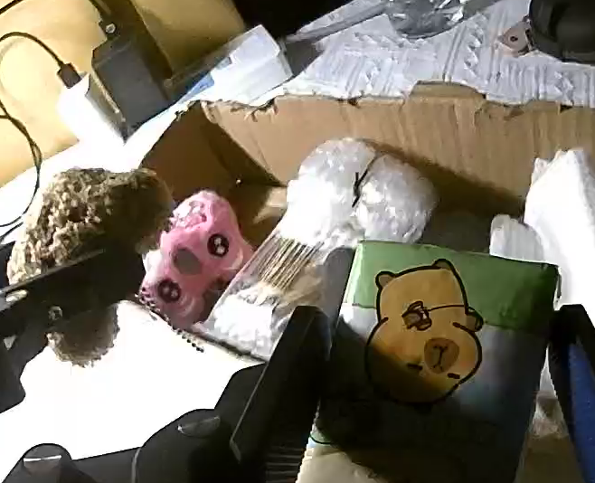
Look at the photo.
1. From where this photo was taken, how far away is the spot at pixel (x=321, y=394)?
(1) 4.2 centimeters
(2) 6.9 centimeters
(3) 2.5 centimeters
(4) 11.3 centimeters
4
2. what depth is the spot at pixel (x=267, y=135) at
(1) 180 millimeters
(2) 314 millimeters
2
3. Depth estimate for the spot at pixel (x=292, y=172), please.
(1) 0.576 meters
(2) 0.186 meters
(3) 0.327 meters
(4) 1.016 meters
3
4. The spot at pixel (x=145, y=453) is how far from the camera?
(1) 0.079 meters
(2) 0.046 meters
1
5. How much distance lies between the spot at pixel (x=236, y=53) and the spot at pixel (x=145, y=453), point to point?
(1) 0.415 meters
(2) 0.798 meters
1
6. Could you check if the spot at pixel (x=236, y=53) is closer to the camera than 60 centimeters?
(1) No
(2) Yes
2
